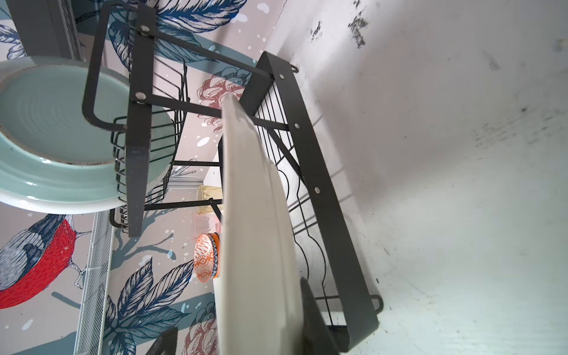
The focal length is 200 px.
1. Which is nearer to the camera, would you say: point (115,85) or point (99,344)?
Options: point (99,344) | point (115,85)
point (115,85)
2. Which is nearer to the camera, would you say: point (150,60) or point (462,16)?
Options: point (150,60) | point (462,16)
point (462,16)
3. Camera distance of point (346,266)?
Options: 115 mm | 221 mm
221 mm
